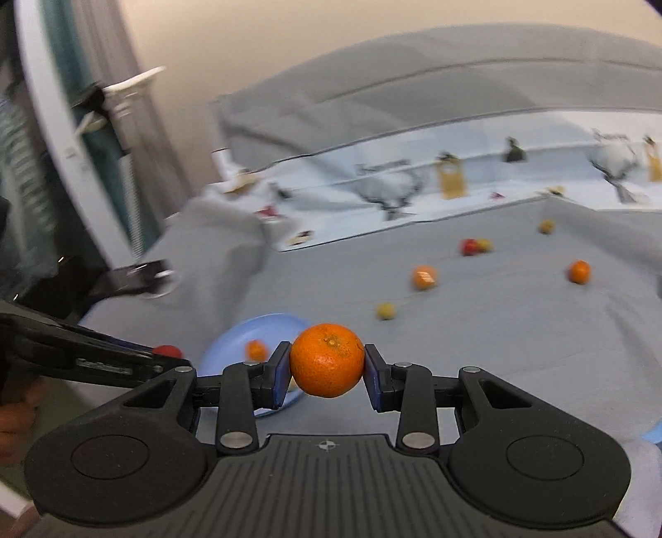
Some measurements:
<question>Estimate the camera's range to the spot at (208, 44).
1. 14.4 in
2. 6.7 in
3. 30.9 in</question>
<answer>3. 30.9 in</answer>
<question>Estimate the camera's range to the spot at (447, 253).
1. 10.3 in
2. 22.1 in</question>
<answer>2. 22.1 in</answer>
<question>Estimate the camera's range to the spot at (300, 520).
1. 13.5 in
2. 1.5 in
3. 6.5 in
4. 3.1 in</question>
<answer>2. 1.5 in</answer>
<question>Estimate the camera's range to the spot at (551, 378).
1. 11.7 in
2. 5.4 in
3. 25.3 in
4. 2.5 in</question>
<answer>1. 11.7 in</answer>
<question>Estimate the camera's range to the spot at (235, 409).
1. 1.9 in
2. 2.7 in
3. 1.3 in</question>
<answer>2. 2.7 in</answer>
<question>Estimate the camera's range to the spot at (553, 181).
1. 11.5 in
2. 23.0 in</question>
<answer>2. 23.0 in</answer>
